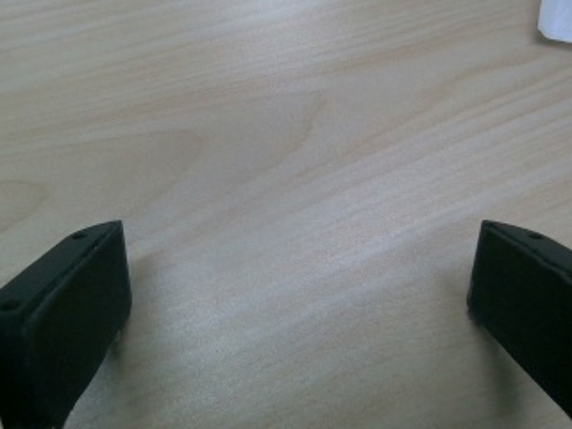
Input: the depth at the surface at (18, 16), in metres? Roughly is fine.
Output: 0.14 m
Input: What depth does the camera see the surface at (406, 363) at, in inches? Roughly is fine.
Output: 4 in
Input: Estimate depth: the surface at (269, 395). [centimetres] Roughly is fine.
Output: 9 cm
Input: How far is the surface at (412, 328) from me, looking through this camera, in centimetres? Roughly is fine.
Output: 10 cm
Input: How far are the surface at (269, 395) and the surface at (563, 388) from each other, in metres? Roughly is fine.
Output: 0.06 m
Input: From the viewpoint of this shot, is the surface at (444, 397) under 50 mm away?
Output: no
